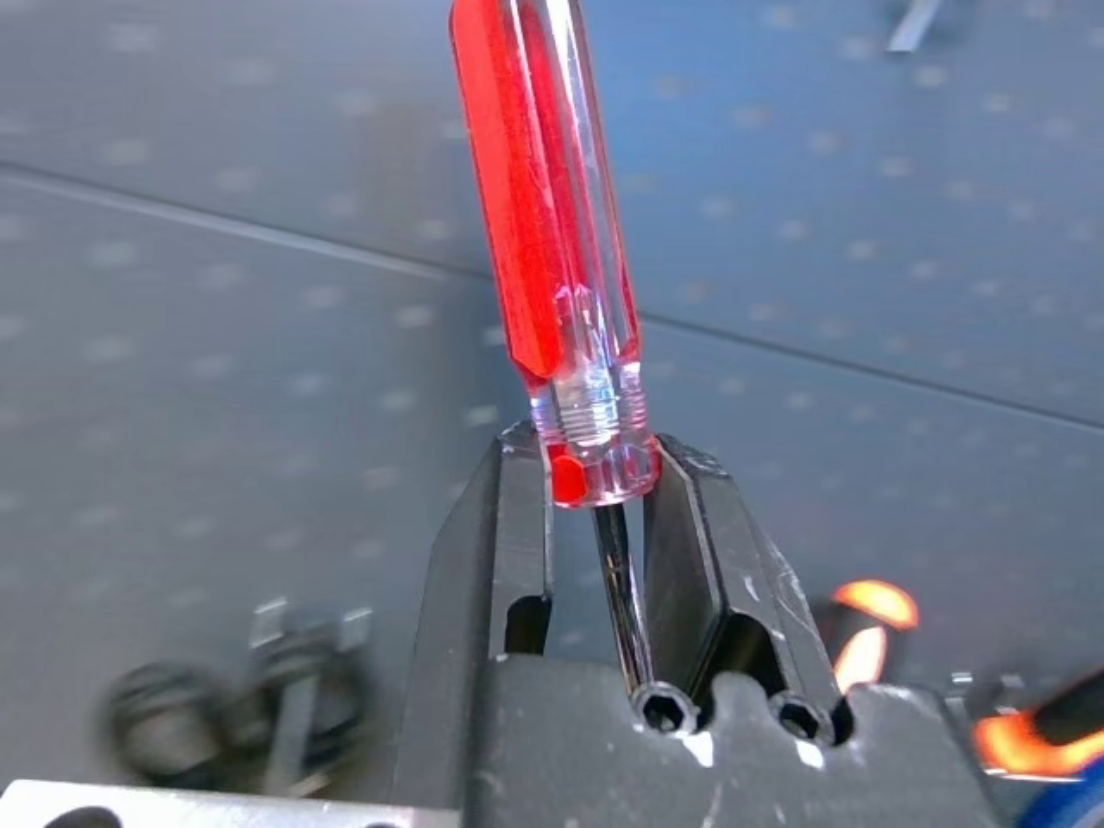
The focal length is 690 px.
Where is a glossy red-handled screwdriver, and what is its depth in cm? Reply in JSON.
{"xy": [563, 261], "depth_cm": 10.7}
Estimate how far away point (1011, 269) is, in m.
0.217
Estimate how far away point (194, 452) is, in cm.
19.0
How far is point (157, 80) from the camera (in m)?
0.160
